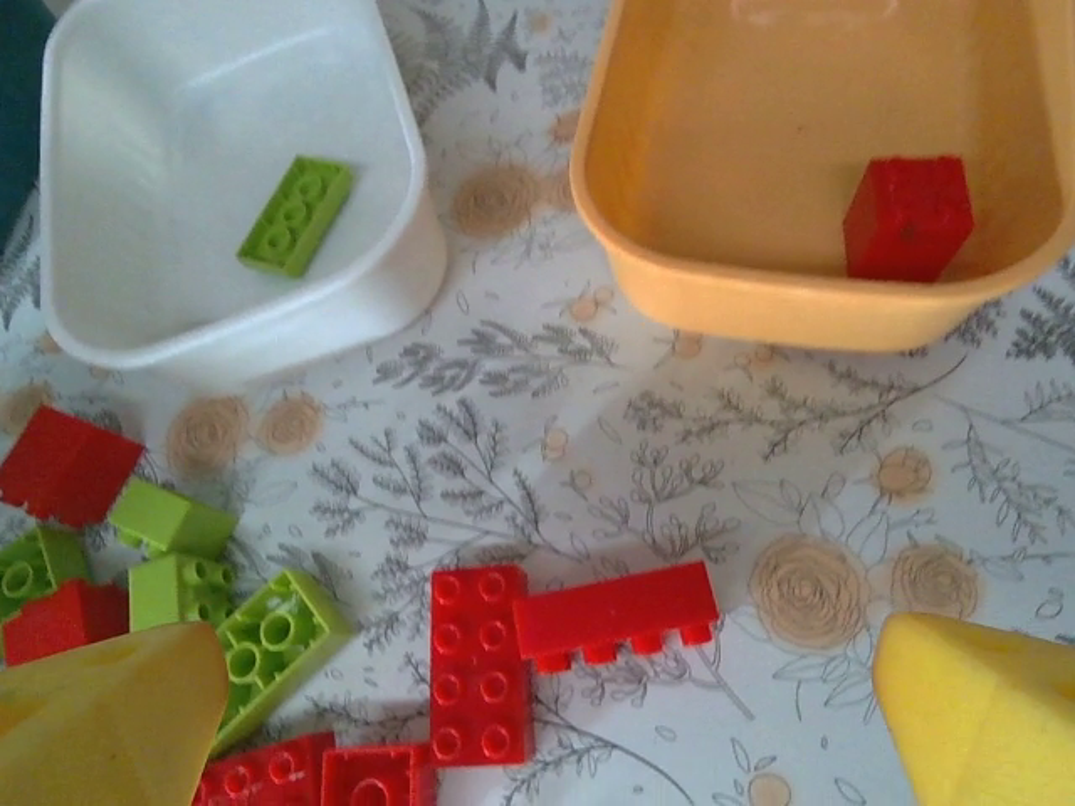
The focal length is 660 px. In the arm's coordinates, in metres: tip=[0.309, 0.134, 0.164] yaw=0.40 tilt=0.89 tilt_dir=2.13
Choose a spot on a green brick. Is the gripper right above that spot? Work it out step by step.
Green brick: at (281, 244)
Going straight down, the gripper lands at: (632, 684)
Gap right in the picture: about -0.153 m
Gap up in the picture: about 0.199 m
Picture right, in the arm's axes = (cos(yaw), sin(yaw)) = (cos(0.40), sin(0.40)) = (0.921, 0.389)
Picture up, in the arm's axes = (-sin(yaw), cos(yaw)) = (-0.389, 0.921)
Move = gap right * picture right + gap up * picture up = -0.153 * (0.921, 0.389) + 0.199 * (-0.389, 0.921) = (-0.218, 0.124) m
Target = tip + move = (0.309, 0.134) + (-0.218, 0.124) = (0.091, 0.258) m
Length of the move = sqrt((-0.218)^2 + 0.124^2) = 0.251 m
Lined up (within 0.02 m)? 0.251 >= 0.02, so no
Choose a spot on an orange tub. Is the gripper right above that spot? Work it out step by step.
Orange tub: at (736, 116)
Going straight down, the gripper lands at: (632, 684)
Gap right in the picture: about 0.069 m
Gap up in the picture: about 0.242 m
Picture right, in the arm's axes = (cos(yaw), sin(yaw)) = (cos(0.40), sin(0.40)) = (0.921, 0.389)
Picture up, in the arm's axes = (-sin(yaw), cos(yaw)) = (-0.389, 0.921)
Move = gap right * picture right + gap up * picture up = 0.069 * (0.921, 0.389) + 0.242 * (-0.389, 0.921) = (-0.031, 0.250) m
Target = tip + move = (0.309, 0.134) + (-0.031, 0.250) = (0.278, 0.384) m
Length of the move = sqrt((-0.031)^2 + 0.250^2) = 0.252 m
Lined up (within 0.02 m)? 0.252 >= 0.02, so no
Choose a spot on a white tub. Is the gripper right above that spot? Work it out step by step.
White tub: at (180, 104)
Going straight down, the gripper lands at: (632, 684)
Gap right in the picture: about -0.235 m
Gap up in the picture: about 0.312 m
Picture right, in the arm's axes = (cos(yaw), sin(yaw)) = (cos(0.40), sin(0.40)) = (0.921, 0.389)
Picture up, in the arm's axes = (-sin(yaw), cos(yaw)) = (-0.389, 0.921)
Move = gap right * picture right + gap up * picture up = -0.235 * (0.921, 0.389) + 0.312 * (-0.389, 0.921) = (-0.338, 0.196) m
Target = tip + move = (0.309, 0.134) + (-0.338, 0.196) = (-0.029, 0.330) m
Length of the move = sqrt((-0.338)^2 + 0.196^2) = 0.391 m
Lined up (within 0.02 m)? 0.391 >= 0.02, so no
